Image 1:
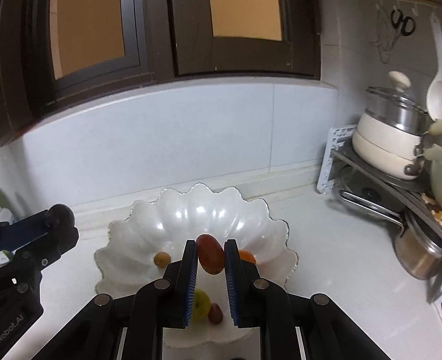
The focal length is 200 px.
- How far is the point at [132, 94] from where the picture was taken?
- 30.1cm, roughly.
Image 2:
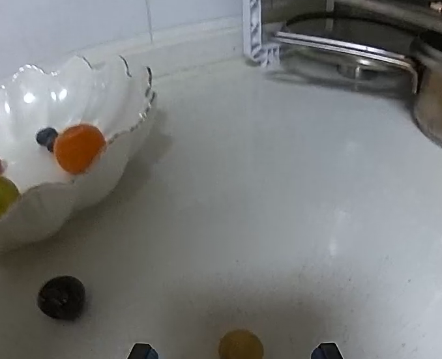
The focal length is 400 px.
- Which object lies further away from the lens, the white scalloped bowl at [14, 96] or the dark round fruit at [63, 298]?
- The white scalloped bowl, I'd say.
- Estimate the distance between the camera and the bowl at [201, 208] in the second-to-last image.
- Estimated at 36.5cm.
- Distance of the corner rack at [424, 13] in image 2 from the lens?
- About 30.3cm.
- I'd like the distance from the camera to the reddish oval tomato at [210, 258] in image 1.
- About 10.9cm from the camera.
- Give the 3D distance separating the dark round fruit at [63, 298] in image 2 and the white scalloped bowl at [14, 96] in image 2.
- About 29.1cm.
